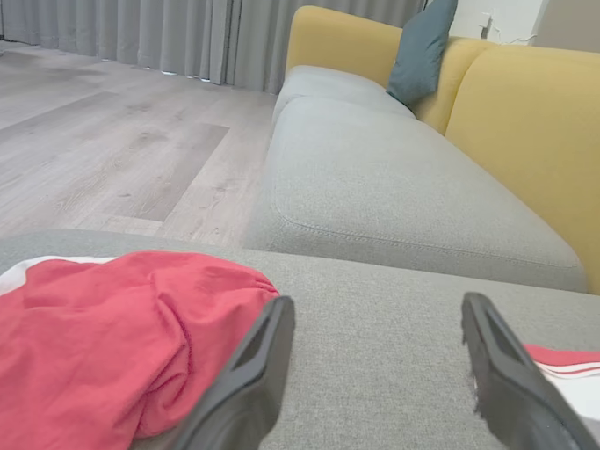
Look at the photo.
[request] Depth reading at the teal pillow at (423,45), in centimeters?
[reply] 177 centimeters
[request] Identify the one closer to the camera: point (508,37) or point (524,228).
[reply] Point (524,228)
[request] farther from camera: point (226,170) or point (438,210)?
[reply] Point (226,170)
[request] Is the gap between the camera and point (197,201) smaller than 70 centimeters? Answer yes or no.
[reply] No
